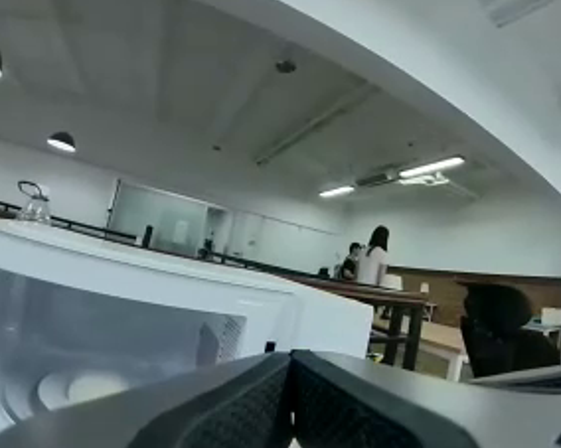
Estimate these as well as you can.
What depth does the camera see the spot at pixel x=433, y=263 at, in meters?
4.81 metres
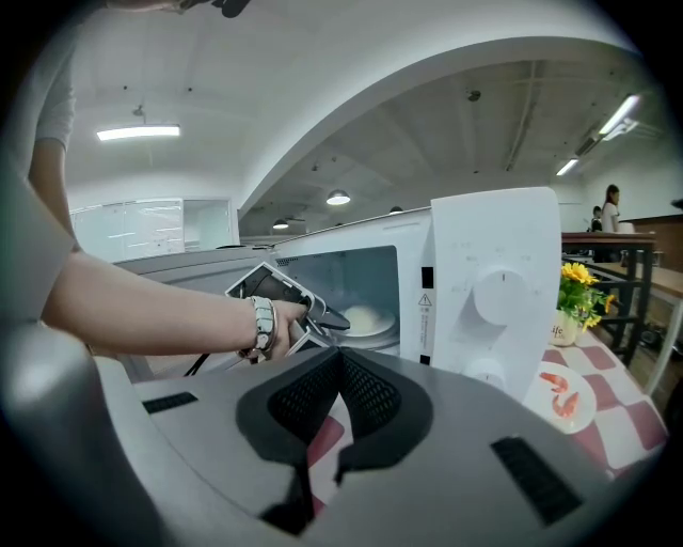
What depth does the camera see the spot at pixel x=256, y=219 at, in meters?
5.18 metres
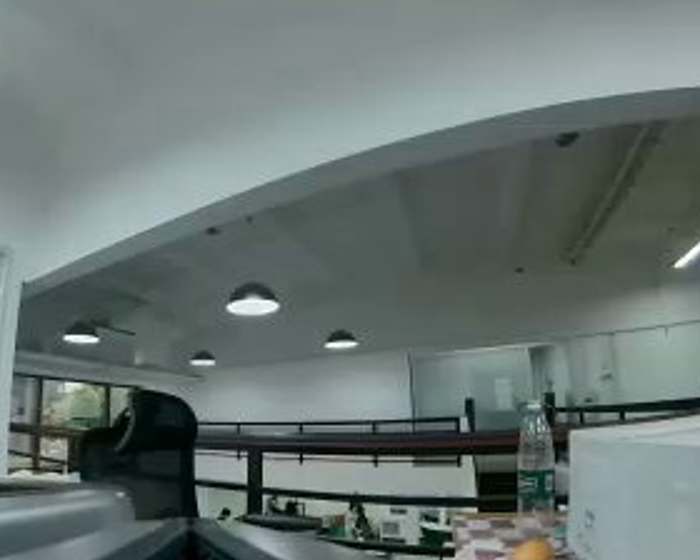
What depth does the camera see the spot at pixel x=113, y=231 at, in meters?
2.07 metres
